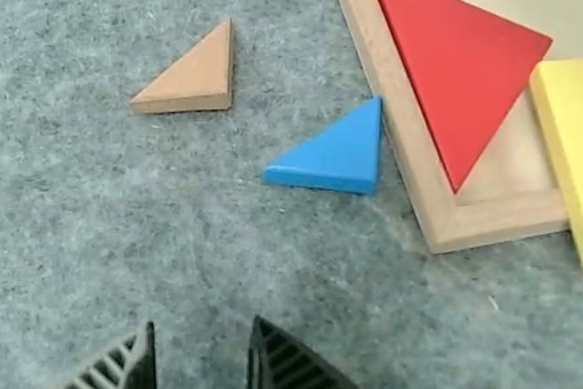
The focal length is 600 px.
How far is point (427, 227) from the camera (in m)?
0.177
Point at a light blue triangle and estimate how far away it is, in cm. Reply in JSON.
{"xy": [336, 153], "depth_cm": 18.8}
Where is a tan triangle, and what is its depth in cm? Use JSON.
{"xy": [192, 77], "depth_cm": 20.5}
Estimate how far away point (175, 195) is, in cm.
19.7
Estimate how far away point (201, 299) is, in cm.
18.0
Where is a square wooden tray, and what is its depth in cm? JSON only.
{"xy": [499, 212], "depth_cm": 17.8}
